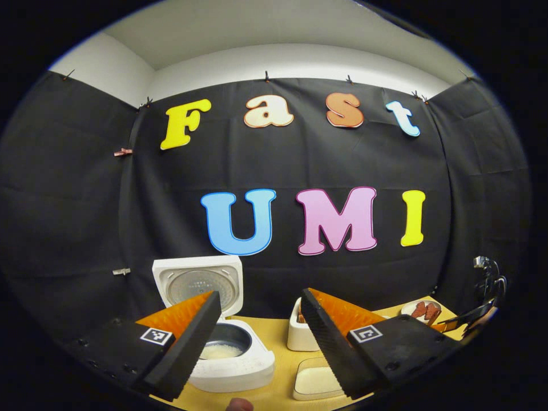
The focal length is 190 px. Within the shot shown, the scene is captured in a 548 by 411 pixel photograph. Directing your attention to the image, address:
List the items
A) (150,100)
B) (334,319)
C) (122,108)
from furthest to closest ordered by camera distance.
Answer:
1. (150,100)
2. (122,108)
3. (334,319)

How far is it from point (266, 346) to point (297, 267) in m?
0.40

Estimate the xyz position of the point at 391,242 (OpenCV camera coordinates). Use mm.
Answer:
(553, 191, 705)

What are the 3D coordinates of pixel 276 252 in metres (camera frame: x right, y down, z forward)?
(0.013, 0.222, 0.744)

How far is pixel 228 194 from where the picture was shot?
768mm

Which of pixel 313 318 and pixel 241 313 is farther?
pixel 241 313

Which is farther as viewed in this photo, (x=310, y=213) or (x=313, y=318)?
(x=310, y=213)

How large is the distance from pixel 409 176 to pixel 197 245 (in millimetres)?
1093

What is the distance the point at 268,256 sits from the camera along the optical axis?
2.445 ft

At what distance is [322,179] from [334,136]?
0.24 metres

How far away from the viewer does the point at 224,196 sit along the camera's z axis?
2.521ft

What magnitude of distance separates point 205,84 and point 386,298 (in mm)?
1701

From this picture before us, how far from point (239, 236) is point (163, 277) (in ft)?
1.36

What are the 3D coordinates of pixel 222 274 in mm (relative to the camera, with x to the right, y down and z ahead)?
(-134, 210, 439)

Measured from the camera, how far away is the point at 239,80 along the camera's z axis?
816mm

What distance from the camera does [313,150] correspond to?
2.484ft

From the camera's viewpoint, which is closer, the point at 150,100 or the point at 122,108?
the point at 122,108

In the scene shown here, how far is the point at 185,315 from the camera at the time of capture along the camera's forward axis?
0.09 meters

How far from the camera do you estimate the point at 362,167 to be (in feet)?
2.41

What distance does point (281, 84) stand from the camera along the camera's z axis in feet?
2.57

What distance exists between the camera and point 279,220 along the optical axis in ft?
2.46

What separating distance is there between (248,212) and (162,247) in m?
0.48

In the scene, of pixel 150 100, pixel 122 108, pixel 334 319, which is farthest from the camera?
pixel 150 100
